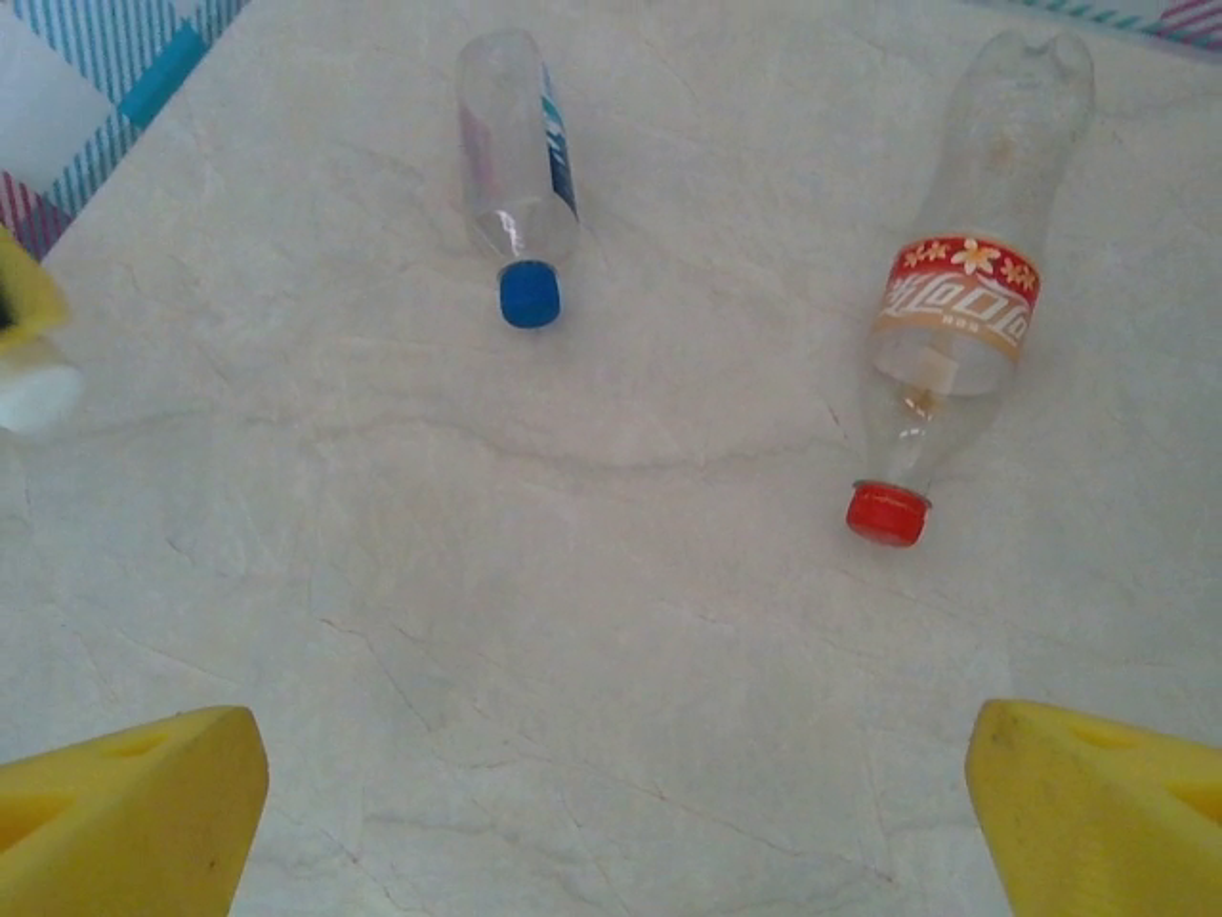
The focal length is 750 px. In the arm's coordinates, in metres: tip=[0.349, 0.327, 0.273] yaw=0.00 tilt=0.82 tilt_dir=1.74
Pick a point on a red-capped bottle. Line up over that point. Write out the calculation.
Red-capped bottle: pixel (955, 316)
Going straight down, the gripper lands at: (714, 737)
Gap right in the image ≈ 0.109 m
Gap up in the image ≈ 0.159 m
Image right, in the arm's axes = (cos(yaw), sin(yaw)) = (cos(0.00), sin(0.00)) = (1.000, 0.000)
Image up, in the arm's axes = (-sin(yaw), cos(yaw)) = (0.000, 1.000)
Move = gap right · image right + gap up · image up = 0.109 · (1.000, 0.000) + 0.159 · (0.000, 1.000) = (0.109, 0.159) m
Target = tip + move = (0.349, 0.327) + (0.109, 0.159) = (0.458, 0.486) m
Distance to move = √(0.109² + 0.159²) = 0.193 m
Already lined up (within 0.02 m)? 0.193 ≥ 0.02, so no
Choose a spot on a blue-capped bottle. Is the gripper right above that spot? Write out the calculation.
Blue-capped bottle: pixel (518, 182)
Going straight down, the gripper lands at: (714, 737)
Gap right in the image ≈ -0.084 m
Gap up in the image ≈ 0.274 m
Image right, in the arm's axes = (cos(yaw), sin(yaw)) = (cos(0.00), sin(0.00)) = (1.000, 0.000)
Image up, in the arm's axes = (-sin(yaw), cos(yaw)) = (0.000, 1.000)
Move = gap right · image right + gap up · image up = -0.084 · (1.000, 0.000) + 0.274 · (0.000, 1.000) = (-0.084, 0.274) m
Target = tip + move = (0.349, 0.327) + (-0.084, 0.274) = (0.265, 0.601) m
Distance to move = √((-0.084)² + 0.274²) = 0.287 m
Lined up (within 0.02 m)? 0.287 ≥ 0.02, so no
